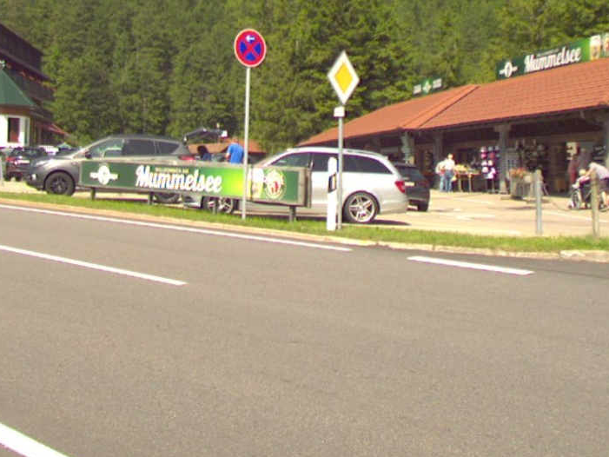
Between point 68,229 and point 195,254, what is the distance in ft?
11.3

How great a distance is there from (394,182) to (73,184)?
823 cm

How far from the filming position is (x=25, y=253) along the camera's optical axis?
1038 centimetres

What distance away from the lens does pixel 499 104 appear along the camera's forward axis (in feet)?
129

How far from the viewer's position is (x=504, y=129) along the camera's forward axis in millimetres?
36286

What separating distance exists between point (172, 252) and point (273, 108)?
58265 mm

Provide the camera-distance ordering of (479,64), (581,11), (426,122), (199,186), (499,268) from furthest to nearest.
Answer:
(479,64)
(581,11)
(426,122)
(199,186)
(499,268)

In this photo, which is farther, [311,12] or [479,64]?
[479,64]

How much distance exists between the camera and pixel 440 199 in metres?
36.0

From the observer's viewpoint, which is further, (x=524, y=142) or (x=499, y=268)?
(x=524, y=142)

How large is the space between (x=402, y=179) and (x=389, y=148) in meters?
34.2

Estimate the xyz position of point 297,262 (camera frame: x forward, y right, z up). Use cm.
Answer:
(1023, -10, -37)

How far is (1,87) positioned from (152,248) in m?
69.7

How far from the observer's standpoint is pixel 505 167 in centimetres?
3628

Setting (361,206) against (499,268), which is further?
(361,206)

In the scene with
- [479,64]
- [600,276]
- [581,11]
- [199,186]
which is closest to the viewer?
[600,276]

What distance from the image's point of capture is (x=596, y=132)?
3366cm

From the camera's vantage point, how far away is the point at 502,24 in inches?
3009

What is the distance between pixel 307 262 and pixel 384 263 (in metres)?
0.88

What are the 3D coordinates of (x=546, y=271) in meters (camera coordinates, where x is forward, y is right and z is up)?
(10.28, 2.69, -0.43)

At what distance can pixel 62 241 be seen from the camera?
455 inches

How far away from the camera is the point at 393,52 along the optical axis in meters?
72.8

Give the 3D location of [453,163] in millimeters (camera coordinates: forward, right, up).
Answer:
(38822, 6400, 2810)
